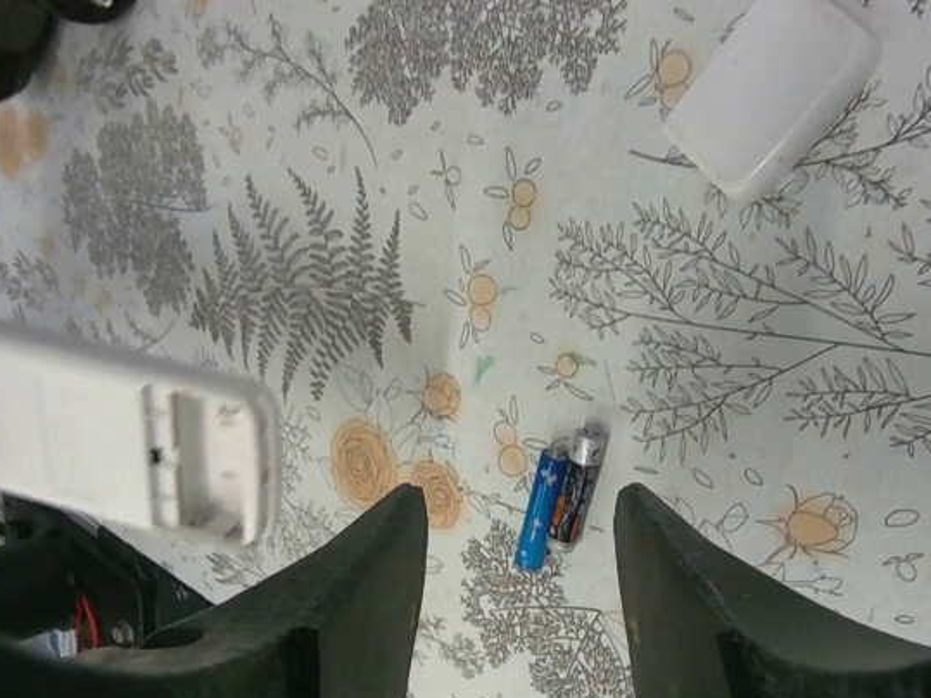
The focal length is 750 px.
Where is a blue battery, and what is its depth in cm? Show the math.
Pixel: (555, 456)
Edge pixels: (527, 568), (558, 441)
Size in pixels = √((558 - 527)² + (568 - 441)²) = 131 px
True size ≈ 4.5 cm
Depth = focal length × true size / size in pixels = 750 × 4.5 / 131 = 25.8 cm
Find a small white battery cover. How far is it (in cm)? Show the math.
Pixel: (788, 71)
Edge pixels: (719, 50), (824, 132)
Size in pixels = √((824 - 719)² + (132 - 50)²) = 133 px
True size ≈ 3.6 cm
Depth = focal length × true size / size in pixels = 750 × 3.6 / 133 = 20.3 cm
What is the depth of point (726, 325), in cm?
21.2
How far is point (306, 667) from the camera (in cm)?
7.1
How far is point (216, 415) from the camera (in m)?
0.204
